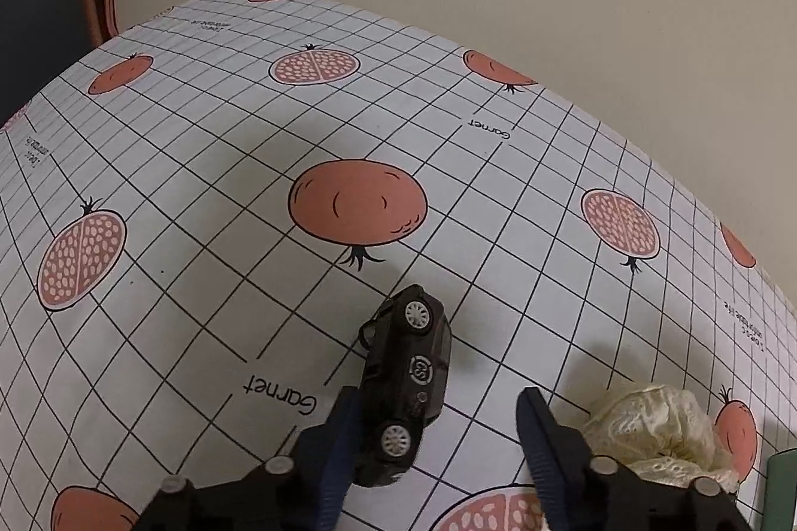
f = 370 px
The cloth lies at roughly 12.6 centimeters from the camera.
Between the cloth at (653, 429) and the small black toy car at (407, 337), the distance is 10.7 centimeters.
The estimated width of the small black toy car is 2.9 centimeters.
